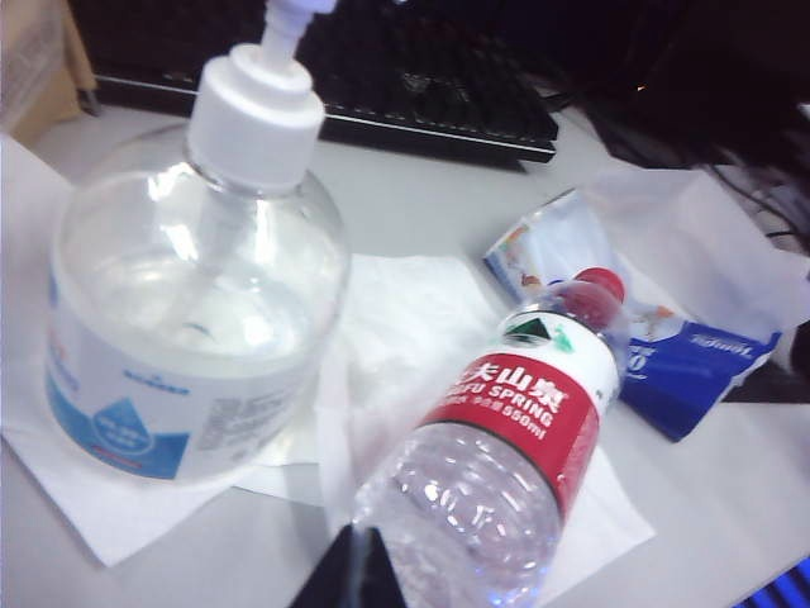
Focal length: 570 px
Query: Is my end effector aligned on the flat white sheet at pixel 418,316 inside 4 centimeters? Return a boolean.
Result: False
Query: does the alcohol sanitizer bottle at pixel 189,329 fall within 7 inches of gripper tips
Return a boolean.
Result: True
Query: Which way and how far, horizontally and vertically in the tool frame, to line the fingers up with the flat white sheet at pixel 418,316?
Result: Right: 0.9 centimeters, down: 7.6 centimeters
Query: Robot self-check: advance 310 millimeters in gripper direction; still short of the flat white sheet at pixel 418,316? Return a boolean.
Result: False
